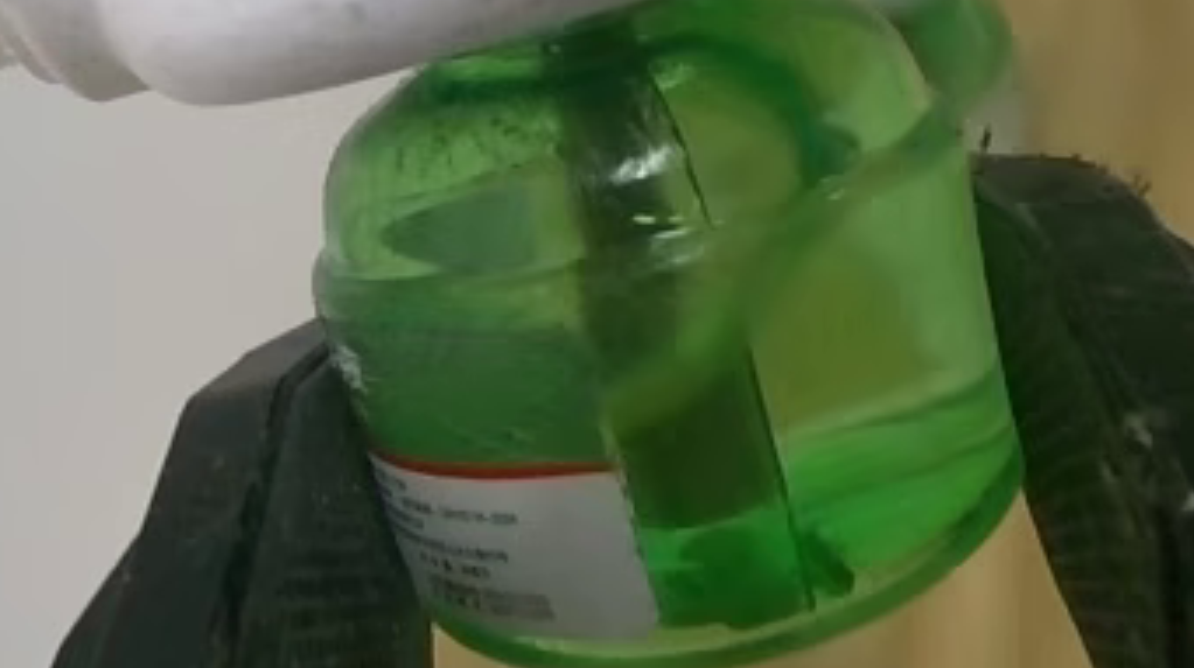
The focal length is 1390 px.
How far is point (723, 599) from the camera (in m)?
0.080
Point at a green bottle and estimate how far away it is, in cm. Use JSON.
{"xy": [653, 306], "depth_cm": 7.5}
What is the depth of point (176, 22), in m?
0.064
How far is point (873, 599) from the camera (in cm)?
8.2
